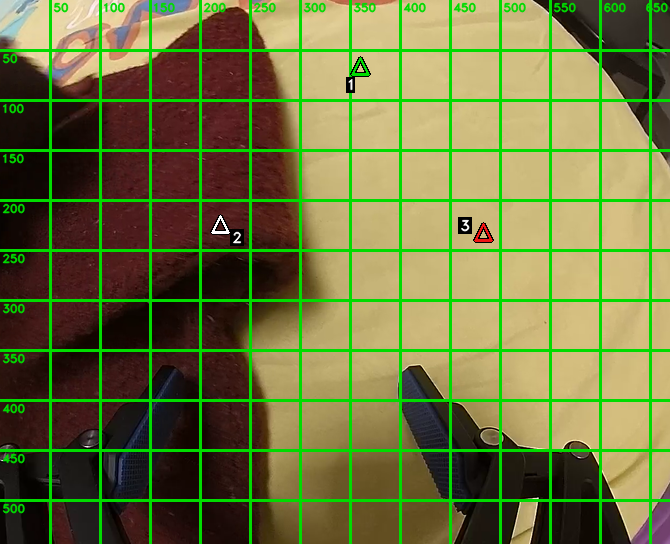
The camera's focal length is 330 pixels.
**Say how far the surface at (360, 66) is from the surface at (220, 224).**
5.4 inches

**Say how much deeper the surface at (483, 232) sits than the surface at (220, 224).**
1.6 inches

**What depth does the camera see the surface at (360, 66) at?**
6.7 inches

